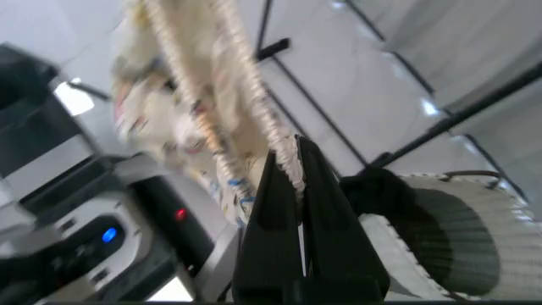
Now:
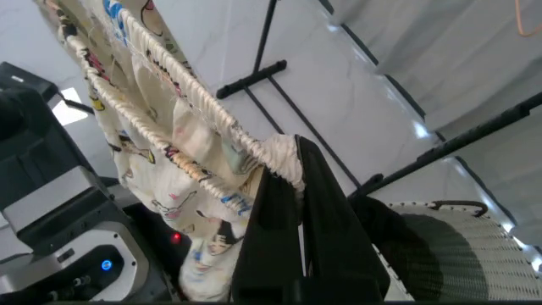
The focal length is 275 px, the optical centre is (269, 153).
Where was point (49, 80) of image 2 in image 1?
[50, 61]
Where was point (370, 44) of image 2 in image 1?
[377, 20]
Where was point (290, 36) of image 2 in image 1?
[293, 13]
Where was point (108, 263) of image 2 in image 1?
[112, 232]
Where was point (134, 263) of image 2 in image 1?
[137, 233]
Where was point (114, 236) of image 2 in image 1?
[117, 205]
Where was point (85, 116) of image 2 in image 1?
[87, 98]
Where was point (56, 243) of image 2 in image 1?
[59, 212]
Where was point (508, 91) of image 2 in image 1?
[523, 63]
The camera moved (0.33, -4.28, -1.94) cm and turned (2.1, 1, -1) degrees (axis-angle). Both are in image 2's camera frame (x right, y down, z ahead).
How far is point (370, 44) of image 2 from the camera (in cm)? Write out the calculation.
Match in image 1: (377, 20)
Lens distortion: small
With the camera's turn undone = (377, 20) rotated by (-2.1, -1, 1) degrees = (372, 35)
Parallax in y = 35 - 44 = -9 px, too small to triangulate
Depth by eye: about 152.4 cm
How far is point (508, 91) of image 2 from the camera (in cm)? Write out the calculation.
Match in image 1: (523, 63)
Lens distortion: too large to triangulate
Depth by eye: about 107.3 cm
